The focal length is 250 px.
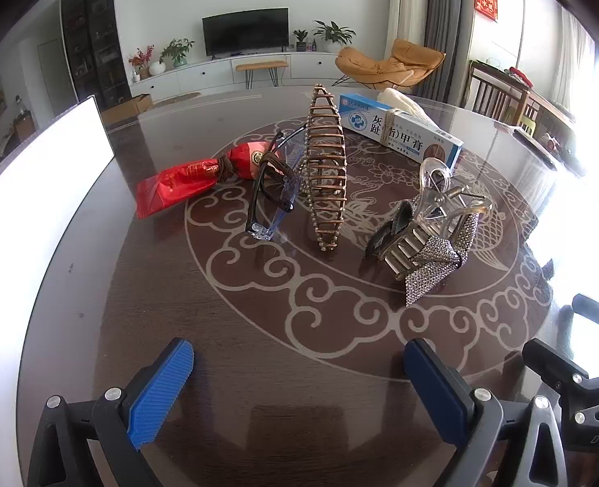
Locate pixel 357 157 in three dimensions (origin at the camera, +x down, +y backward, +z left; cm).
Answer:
(-8.4, -22.9, -5.6)

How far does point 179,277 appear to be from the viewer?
0.452ft

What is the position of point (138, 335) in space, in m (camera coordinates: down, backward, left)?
(0.049, -0.112, 0.090)

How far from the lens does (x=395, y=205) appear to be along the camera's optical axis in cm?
18.2

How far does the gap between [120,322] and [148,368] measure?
6.4 centimetres

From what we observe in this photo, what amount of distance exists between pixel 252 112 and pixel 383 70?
1703 millimetres

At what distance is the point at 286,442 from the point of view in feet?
0.27

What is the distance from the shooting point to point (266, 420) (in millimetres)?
88

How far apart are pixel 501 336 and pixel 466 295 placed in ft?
0.12

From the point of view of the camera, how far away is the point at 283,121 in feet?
0.96

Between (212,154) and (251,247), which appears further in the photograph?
(212,154)

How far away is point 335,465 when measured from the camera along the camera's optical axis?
0.07 meters

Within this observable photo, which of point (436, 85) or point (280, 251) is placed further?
point (436, 85)

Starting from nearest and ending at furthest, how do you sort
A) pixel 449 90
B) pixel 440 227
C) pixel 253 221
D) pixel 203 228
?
pixel 440 227 → pixel 253 221 → pixel 203 228 → pixel 449 90

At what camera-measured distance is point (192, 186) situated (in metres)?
0.17

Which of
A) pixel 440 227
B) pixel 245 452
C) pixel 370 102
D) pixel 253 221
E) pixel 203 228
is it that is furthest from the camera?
pixel 370 102

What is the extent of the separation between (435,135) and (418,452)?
243 millimetres

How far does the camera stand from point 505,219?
18.2 centimetres

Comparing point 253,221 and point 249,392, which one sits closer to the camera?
point 249,392

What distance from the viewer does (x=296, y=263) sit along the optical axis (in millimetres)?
145

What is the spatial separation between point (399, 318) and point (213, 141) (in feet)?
0.85

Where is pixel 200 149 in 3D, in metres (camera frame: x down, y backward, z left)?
(-0.106, -0.249, 0.108)

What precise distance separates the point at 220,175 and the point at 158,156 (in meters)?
0.13
